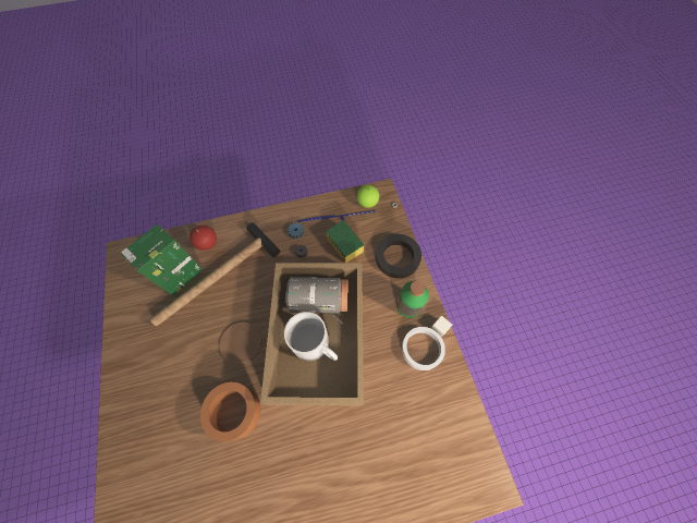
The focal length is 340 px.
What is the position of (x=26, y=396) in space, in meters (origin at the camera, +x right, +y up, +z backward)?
(-1.469, -0.614, -1.542)

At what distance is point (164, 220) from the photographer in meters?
1.937

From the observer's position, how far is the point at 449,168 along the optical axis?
81.66 inches

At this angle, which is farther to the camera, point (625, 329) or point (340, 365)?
point (625, 329)

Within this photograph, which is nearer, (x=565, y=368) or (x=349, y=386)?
(x=349, y=386)

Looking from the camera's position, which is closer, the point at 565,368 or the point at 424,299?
the point at 424,299

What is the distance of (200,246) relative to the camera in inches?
33.31

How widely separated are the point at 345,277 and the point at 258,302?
0.221 meters

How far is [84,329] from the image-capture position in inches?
65.77

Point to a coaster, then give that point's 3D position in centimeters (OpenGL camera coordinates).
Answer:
[241, 342], at (-24.7, -18.6, -77.6)

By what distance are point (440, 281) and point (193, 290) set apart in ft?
4.175

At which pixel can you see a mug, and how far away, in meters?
(308, 337), 0.777 meters

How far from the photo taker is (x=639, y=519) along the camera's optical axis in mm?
1320

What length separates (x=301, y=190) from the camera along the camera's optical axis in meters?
2.018

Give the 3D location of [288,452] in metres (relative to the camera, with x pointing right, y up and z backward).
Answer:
(-0.122, -0.387, -0.684)

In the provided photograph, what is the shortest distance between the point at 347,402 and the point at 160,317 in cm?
47.6

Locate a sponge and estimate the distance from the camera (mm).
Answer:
[344, 241], 845 mm

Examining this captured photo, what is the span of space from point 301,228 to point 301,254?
78 mm

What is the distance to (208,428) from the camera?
0.661 m

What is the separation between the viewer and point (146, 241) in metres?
0.722
